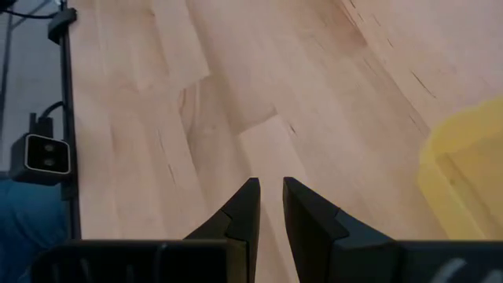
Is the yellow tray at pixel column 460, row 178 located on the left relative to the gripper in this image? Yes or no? no
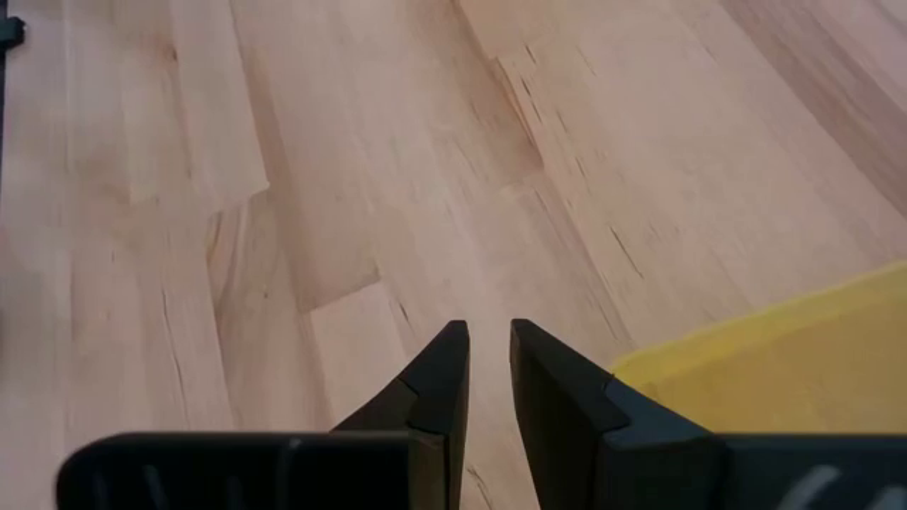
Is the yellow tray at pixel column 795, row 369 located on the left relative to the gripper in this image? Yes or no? no
